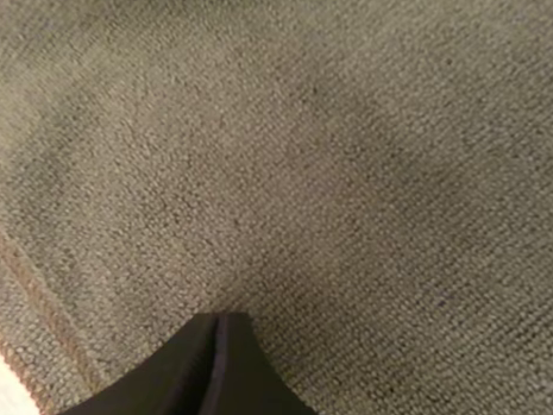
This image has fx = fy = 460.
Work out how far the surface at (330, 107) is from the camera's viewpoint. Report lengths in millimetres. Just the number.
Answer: 169
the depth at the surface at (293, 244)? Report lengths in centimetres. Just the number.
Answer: 16.4
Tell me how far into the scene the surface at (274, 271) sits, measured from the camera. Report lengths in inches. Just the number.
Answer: 6.5
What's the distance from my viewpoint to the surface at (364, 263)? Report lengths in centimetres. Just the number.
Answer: 15.9
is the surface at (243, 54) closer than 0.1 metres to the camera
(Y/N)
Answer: N
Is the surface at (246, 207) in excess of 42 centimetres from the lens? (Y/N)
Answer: N
